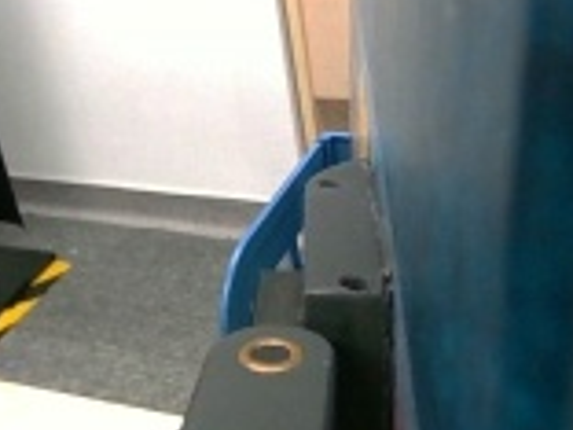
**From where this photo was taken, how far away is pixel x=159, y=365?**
1.47 meters

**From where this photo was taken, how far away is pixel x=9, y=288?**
1.72 meters

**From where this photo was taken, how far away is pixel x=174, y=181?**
1.83 meters

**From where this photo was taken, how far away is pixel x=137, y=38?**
1.64 meters

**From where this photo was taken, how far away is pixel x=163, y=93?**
1.70 meters

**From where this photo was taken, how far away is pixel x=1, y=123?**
1.92 meters

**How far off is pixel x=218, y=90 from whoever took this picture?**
1.64 meters

